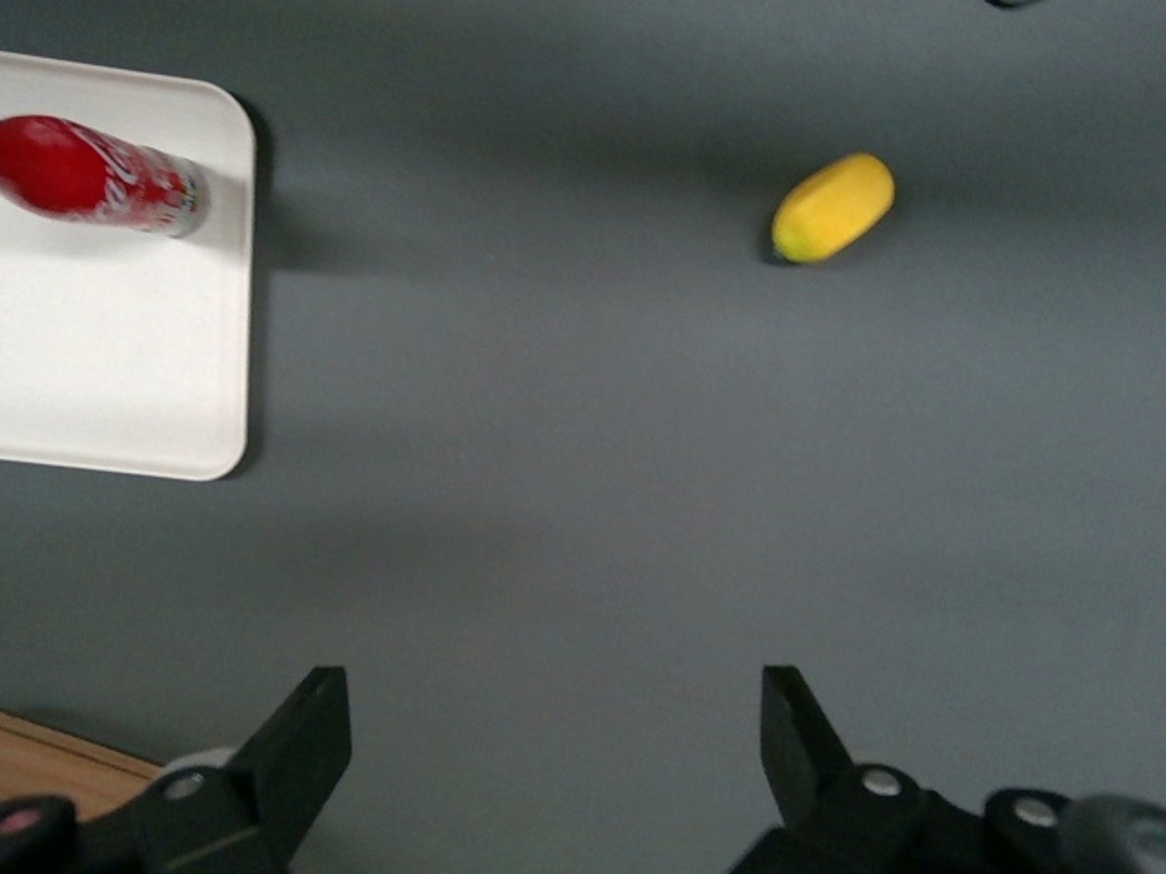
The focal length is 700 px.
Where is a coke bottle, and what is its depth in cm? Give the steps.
Position in the image: (66, 172)
Edge pixels: (93, 223), (109, 135)
Apparent span = sqrt((109 - 93)^2 + (223 - 135)^2) = 89 px
Physical span: about 4.8 cm
Distance = focal length * physical span / apparent span = 700 * 4.8 / 89 = 37.8 cm
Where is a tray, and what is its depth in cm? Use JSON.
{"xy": [122, 323], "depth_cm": 48.2}
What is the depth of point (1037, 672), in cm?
57.5
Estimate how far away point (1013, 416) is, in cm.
52.8
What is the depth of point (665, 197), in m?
0.483
